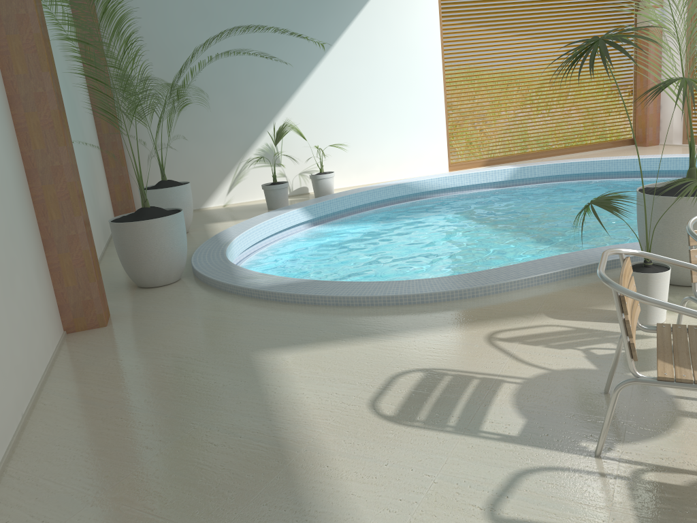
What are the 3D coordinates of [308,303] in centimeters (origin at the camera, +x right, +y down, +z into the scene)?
(-30, 32, 460)

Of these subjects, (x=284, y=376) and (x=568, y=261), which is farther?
(x=568, y=261)

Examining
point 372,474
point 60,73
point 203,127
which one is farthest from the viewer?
point 203,127

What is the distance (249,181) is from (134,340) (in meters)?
5.97

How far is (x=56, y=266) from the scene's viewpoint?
441cm

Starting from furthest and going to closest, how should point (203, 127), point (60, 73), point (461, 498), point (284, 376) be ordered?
point (203, 127)
point (60, 73)
point (284, 376)
point (461, 498)

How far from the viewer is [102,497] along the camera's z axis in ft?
8.16

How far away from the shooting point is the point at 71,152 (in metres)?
4.42

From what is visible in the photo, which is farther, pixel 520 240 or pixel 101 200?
pixel 101 200

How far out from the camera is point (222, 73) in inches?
372

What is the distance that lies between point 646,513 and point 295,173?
338 inches

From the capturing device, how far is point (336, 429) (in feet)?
9.22

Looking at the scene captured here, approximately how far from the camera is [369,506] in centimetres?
226

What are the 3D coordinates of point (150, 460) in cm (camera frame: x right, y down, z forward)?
(-89, 90, 272)

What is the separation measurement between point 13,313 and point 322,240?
4761 mm

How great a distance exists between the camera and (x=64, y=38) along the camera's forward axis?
4.61 meters

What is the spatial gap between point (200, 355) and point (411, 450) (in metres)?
1.77

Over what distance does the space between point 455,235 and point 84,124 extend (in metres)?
4.89

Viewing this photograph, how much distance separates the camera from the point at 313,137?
10.1m

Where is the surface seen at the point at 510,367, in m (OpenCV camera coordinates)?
(0.87, 0.57, 3.23)

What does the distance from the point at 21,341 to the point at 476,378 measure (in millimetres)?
2554

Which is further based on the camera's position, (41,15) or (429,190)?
(429,190)

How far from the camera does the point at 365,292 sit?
4.48 metres
